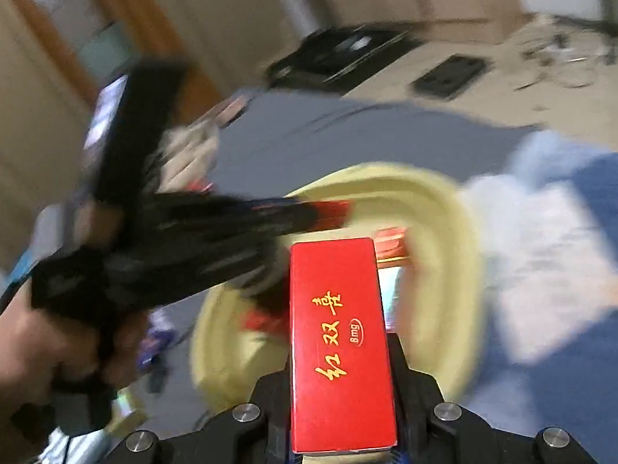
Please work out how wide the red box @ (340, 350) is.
Around 0.9 in, I'd say.
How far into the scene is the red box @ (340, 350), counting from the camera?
3.4 in or so.
